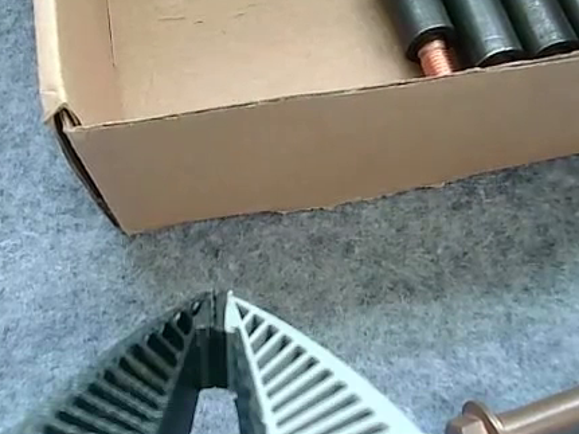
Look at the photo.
Need depth of the surface at <415, 86> from the camera. I need it in inches. Number only. Answer: 5.5
If I'm looking through this camera, how far away is the surface at <300, 313>? I need it in inches. Number only. Answer: 6.8
Give me the direct distance from the surface at <355, 301> to the surface at <49, 358>. I need it in inches. Number only. Answer: 3.5
Depth of the surface at <53, 370> from the viewer? I need it in inches. Number only. Answer: 6.5
Could you work out the distance between the surface at <300, 313> and the surface at <53, 370>? I need it in inches. Number only. Answer: 2.8
what's the real distance the surface at <415, 339> to the surface at <415, 86>
I need it in inches. Number only. Answer: 2.8
Depth to the surface at <355, 301>, please. I need it in inches. Number only. Answer: 6.8
